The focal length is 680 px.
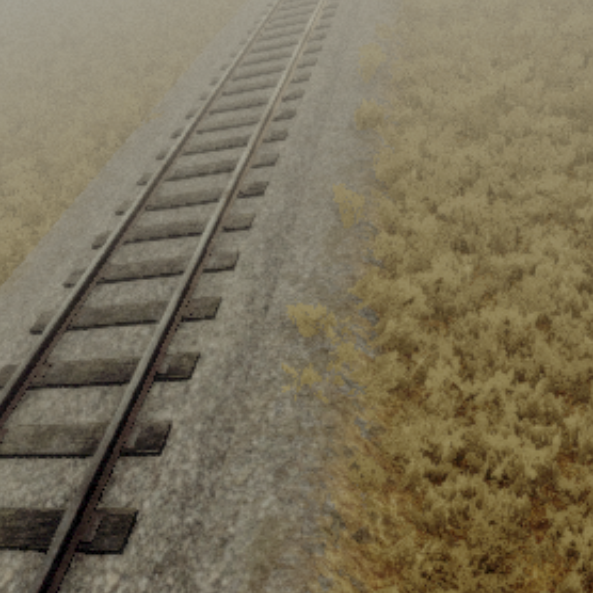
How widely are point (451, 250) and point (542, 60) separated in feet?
22.7

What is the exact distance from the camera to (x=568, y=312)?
766 centimetres

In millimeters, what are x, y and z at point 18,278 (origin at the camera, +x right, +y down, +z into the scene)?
(-4350, -254, 10342)

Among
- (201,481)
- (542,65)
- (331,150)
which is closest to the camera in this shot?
(201,481)

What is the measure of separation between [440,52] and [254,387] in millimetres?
11973

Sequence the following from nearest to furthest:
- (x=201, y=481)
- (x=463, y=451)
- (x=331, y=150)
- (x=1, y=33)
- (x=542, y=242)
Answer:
1. (x=201, y=481)
2. (x=463, y=451)
3. (x=542, y=242)
4. (x=331, y=150)
5. (x=1, y=33)

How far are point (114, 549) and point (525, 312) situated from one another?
5.13 meters

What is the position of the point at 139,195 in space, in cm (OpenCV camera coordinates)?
(-257, -159, 1101)

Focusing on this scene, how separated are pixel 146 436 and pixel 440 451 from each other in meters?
2.75

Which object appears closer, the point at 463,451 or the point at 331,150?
the point at 463,451

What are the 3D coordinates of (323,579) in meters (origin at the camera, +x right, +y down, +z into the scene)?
(0.19, 2.18, 5.09)

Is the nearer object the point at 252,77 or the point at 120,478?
the point at 120,478

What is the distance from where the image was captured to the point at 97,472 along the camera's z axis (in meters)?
5.83

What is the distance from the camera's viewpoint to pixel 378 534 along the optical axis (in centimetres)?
568

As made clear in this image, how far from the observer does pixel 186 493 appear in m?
5.79

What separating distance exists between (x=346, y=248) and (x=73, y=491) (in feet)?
15.6

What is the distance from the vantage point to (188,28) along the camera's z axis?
23524mm

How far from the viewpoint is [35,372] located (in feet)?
24.9

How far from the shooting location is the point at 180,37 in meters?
23.3

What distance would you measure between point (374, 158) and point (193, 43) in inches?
512

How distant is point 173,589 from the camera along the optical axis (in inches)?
198

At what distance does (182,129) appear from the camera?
13966 mm

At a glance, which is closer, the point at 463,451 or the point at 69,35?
the point at 463,451
